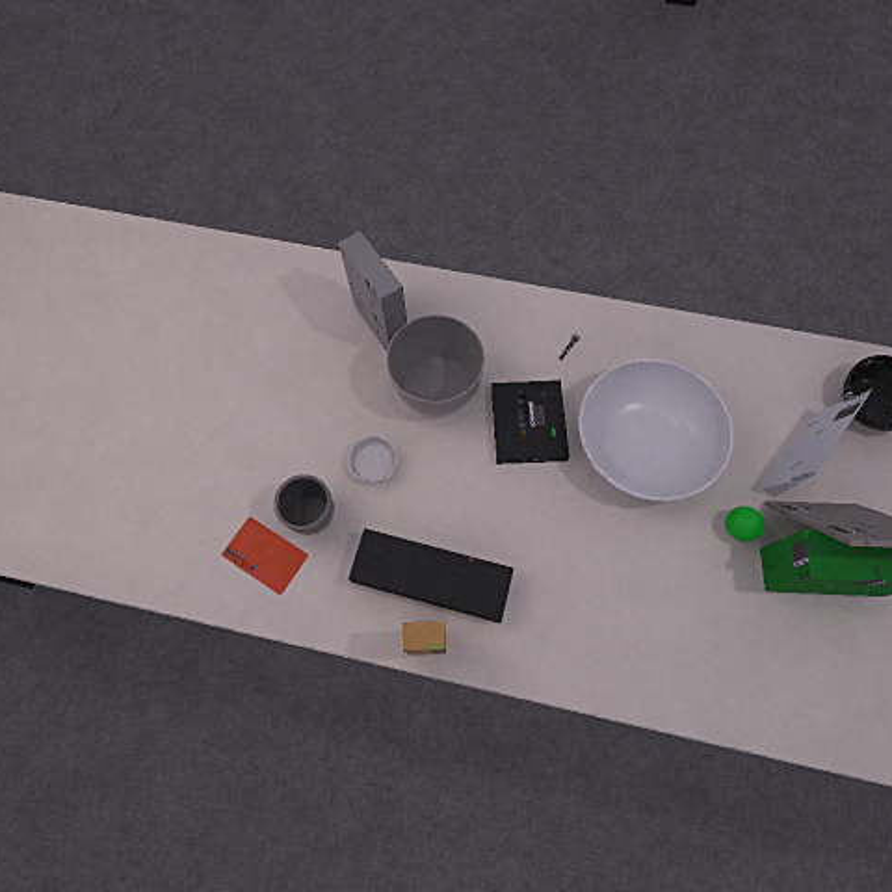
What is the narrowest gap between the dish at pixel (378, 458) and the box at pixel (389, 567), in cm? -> 6
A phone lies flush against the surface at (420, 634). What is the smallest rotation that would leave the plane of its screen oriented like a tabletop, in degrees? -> 0
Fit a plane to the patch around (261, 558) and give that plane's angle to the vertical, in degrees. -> 90
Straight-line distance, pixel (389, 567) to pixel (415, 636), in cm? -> 11
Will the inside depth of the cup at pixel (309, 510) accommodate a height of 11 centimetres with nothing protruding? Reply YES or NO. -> NO
